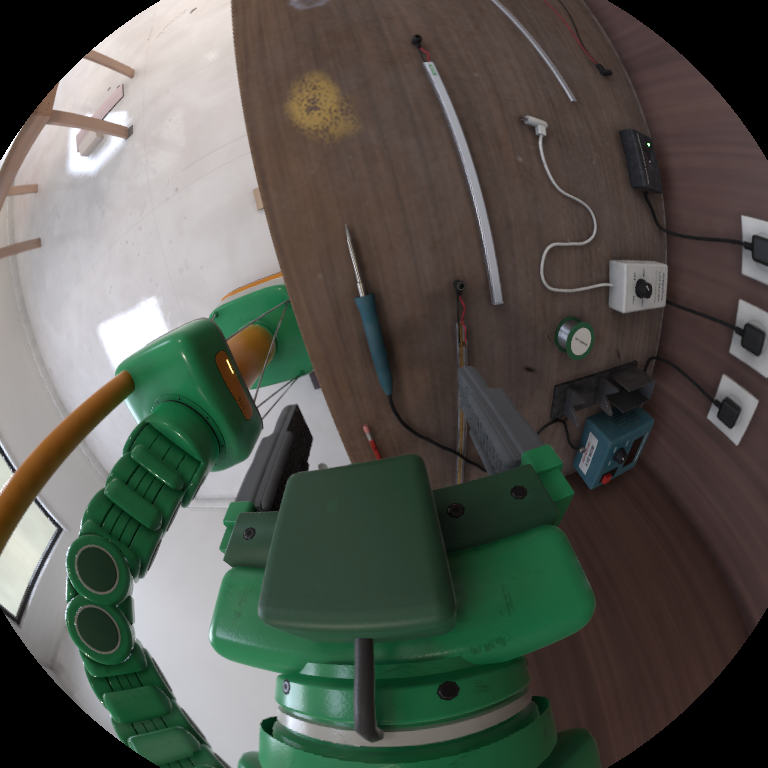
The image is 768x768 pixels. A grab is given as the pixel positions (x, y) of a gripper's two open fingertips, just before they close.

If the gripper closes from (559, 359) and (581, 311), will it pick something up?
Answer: Yes

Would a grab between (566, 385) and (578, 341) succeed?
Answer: No

